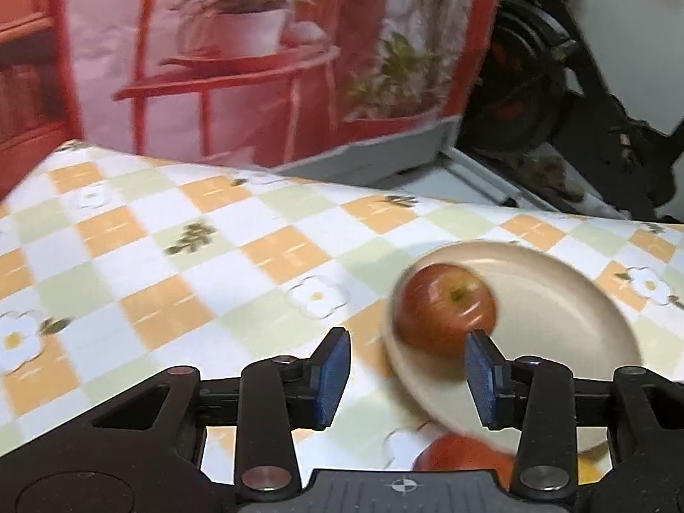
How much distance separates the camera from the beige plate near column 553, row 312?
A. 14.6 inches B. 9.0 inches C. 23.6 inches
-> A
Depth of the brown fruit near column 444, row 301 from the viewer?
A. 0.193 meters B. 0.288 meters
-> B
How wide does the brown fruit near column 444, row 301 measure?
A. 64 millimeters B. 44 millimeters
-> A
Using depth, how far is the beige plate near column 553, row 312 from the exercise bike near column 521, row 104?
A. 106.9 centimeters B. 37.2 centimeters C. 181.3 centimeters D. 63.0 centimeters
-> A
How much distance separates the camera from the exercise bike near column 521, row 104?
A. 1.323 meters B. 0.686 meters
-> A
